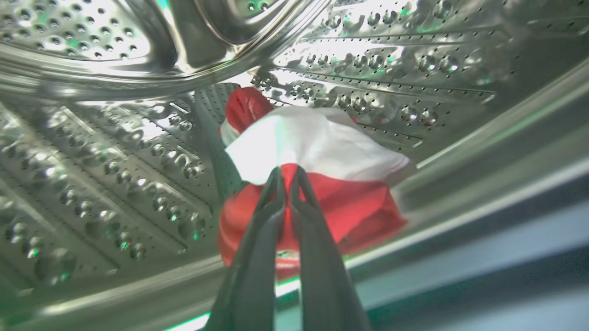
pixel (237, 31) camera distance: 29.7 centimetres.
